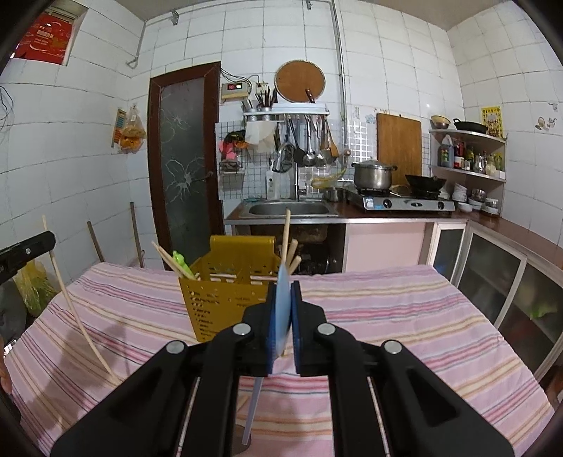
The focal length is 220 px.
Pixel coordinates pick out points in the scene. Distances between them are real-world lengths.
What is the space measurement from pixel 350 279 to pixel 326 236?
0.844m

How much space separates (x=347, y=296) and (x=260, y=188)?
1.262 meters

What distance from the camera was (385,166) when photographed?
3.671 ft

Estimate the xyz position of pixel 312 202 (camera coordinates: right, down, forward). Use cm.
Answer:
(20.2, -18.9, 142.1)

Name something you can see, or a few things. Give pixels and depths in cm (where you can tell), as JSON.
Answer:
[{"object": "steel sink", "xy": [292, 209]}, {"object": "pot", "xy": [373, 176], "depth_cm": 115.2}, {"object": "table", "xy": [405, 316], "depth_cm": 34.3}, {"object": "light blue spoon", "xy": [254, 397]}, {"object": "caddy", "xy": [225, 302], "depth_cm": 28.0}, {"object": "chopstick", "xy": [70, 302]}]

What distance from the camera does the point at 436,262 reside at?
115.0 centimetres

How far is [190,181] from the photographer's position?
5.174 ft

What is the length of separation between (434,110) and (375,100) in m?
0.619

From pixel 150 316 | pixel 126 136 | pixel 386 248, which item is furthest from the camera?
pixel 126 136

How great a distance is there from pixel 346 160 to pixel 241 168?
2.485 feet

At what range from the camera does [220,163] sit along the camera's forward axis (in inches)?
55.38

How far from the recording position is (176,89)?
132.9cm

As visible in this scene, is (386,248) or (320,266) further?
(320,266)

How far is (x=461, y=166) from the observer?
1252mm

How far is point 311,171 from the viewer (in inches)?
58.55

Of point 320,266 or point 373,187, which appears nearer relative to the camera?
point 373,187

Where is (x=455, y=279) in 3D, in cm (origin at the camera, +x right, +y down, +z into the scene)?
(124.0, 34.5, 115.9)

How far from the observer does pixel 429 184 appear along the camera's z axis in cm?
114.3
